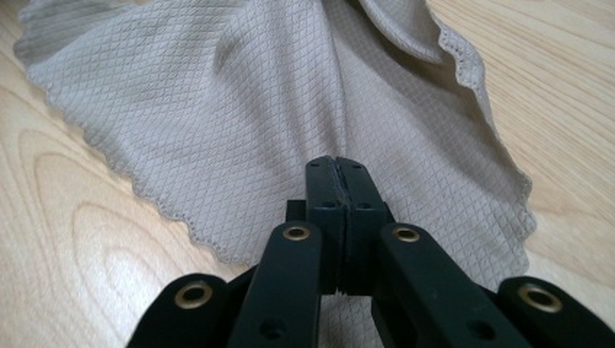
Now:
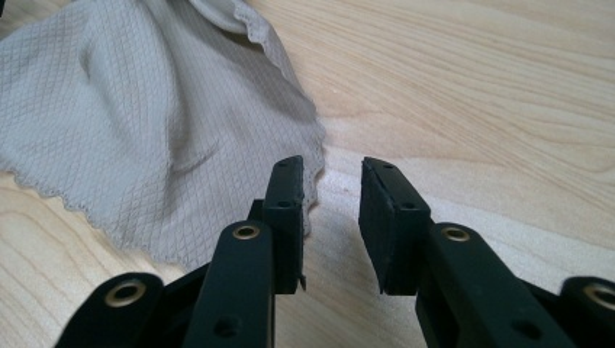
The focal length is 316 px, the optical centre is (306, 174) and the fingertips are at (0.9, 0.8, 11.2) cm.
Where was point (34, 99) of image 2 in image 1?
[157, 83]
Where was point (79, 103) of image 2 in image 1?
[206, 100]
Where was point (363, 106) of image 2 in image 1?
[570, 202]
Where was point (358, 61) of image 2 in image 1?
[560, 134]
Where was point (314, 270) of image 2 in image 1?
out of view
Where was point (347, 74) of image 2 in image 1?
[546, 150]
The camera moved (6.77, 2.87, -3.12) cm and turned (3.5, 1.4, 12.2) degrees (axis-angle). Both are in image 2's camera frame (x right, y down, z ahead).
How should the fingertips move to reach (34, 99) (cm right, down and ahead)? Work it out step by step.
Match in image 1: (157, 83)
Lens distortion: small
With the camera's turn undone = (157, 83) rotated by (-3.5, -1.4, -12.2) degrees = (136, 137)
Parallax in x = 136 - 34 = 102 px
Pixels from centre = 136 - 306 = -170 px
Depth = (focal length · move right - pixels from centre · move ahead) / parallax = (316 · 6.77 - (-170) · (-3.12)) / 102 = (2139.32 - 530.4) / 102 = 1608.92 / 102 = 15.8 cm
Right of the camera ≈ -13.8 cm
Down from the camera ≈ -3.8 cm
Offset = (right, down, depth) - fingertips = (-13.8, -3.8, 15.8) - (0.9, 0.8, 11.2) = (-14.7, -4.6, 4.6) cm
Between the fingers? no
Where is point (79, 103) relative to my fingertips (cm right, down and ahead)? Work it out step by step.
Match in image 1: (206, 100)
Lens distortion: small
With the camera's turn undone = (206, 100) rotated by (-3.5, -1.4, -12.2) degrees = (187, 143)
Parallax in x = 187 - 79 = 108 px
Pixels from centre = 187 - 306 = -119 px
Depth = (focal length · move right - pixels from centre · move ahead) / parallax = (316 · 6.77 - (-119) · (-3.12)) / 108 = (2139.32 - 371.28) / 108 = 1768.04 / 108 = 16.4 cm
Right of the camera = (x - centre x) · depth / focal length = (79 - 306) · 16.4 / 316 = -11.8 cm
Down from the camera = (y - centre y) · depth / focal length = (103 - 174) · 16.4 / 316 = -3.7 cm
Offset = (right, down, depth) - fingertips = (-11.8, -3.7, 16.4) - (0.9, 0.8, 11.2) = (-12.7, -4.5, 5.2) cm
Between the fingers? no
